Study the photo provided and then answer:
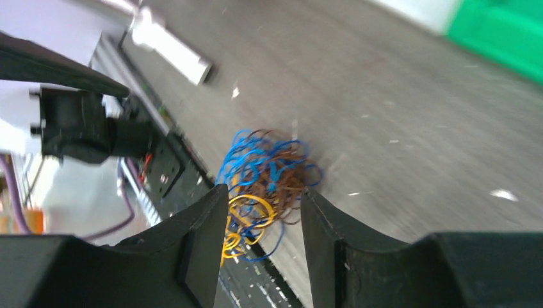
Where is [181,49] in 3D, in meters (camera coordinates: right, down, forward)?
(-0.121, -0.151, 0.384)

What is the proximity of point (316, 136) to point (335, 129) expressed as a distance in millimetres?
21

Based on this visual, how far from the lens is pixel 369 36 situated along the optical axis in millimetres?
256

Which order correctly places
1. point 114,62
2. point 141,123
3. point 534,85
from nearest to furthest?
1. point 534,85
2. point 141,123
3. point 114,62

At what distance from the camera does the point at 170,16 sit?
17.62 inches

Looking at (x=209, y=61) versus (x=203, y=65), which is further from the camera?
(x=209, y=61)

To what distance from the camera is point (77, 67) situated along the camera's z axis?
0.139m

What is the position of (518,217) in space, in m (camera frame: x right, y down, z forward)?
(0.171, 0.041, 0.187)

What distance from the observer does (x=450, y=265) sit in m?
0.033

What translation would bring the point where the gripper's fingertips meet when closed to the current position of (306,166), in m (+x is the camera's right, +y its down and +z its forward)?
(0.041, -0.009, 0.130)

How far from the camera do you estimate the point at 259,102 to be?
1.066 ft

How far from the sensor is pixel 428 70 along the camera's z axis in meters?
0.226

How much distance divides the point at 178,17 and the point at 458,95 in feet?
1.319

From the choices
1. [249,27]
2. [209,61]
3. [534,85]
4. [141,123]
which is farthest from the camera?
[141,123]

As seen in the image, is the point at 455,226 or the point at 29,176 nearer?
the point at 455,226

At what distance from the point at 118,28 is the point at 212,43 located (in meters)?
0.323

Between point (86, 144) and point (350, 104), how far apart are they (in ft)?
1.017

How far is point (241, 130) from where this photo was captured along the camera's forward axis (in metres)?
0.338

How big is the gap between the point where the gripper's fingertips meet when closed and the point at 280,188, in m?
0.101

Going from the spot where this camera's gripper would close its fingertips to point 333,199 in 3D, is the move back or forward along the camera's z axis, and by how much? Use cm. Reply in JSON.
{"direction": "forward", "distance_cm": 11.4}

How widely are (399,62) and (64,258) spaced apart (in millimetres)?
265

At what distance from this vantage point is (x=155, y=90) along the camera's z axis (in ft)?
1.486

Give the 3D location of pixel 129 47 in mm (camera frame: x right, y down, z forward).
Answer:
(-262, -208, 519)

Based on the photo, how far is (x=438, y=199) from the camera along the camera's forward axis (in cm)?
21.4

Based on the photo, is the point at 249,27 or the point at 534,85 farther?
the point at 249,27

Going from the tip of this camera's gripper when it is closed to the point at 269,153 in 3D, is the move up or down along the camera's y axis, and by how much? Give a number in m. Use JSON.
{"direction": "up", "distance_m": 0.022}

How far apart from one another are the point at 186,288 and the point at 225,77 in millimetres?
321
